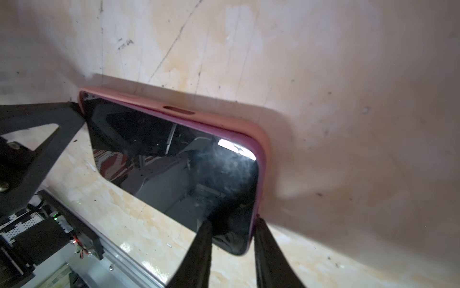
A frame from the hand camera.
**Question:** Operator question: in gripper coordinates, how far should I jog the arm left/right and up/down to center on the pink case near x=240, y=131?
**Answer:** 0.2 in to the right; 2.2 in up

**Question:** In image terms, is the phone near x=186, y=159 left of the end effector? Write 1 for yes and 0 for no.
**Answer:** 1

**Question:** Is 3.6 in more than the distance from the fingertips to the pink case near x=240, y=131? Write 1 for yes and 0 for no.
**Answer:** 1

